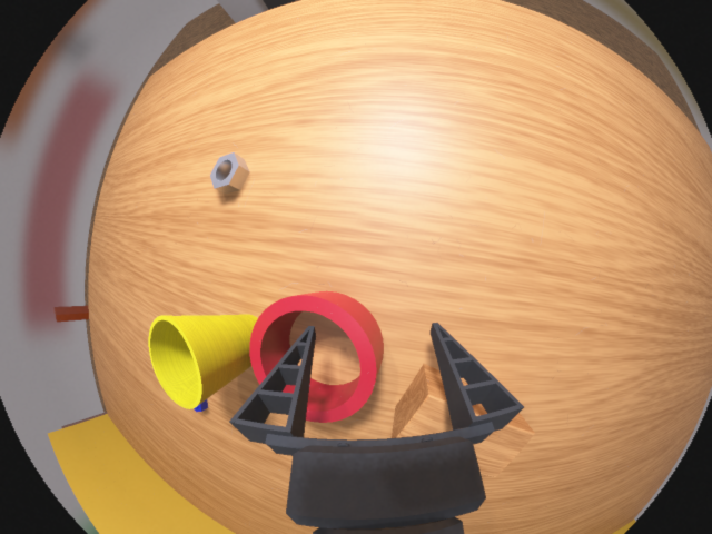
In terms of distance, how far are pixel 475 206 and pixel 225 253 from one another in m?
0.248

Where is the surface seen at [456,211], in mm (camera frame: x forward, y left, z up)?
(178, -83, 45)

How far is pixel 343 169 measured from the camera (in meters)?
0.201

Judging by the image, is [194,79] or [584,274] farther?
[194,79]

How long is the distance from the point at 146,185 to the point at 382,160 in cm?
40.7

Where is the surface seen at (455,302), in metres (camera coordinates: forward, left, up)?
(0.176, -0.080, -0.028)

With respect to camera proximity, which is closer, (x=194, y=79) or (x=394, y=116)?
(x=394, y=116)

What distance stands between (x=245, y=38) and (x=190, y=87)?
0.462ft

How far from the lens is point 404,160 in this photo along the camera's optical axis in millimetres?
189

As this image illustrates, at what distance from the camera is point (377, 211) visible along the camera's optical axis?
0.631 ft

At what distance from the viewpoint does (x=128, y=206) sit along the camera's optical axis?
29.6 centimetres

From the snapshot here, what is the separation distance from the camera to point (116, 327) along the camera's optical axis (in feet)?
0.979

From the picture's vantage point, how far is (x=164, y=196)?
0.860 feet

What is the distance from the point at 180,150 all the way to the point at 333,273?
31.7 centimetres

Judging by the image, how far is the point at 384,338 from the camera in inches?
7.35

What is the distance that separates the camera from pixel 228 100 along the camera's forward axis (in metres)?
0.244

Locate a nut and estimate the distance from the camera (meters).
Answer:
[235,176], 0.207 meters

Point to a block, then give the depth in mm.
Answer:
[435,417], 121 mm

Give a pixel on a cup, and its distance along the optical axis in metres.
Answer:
(208,349), 0.125 metres

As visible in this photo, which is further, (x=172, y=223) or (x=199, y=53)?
(x=199, y=53)
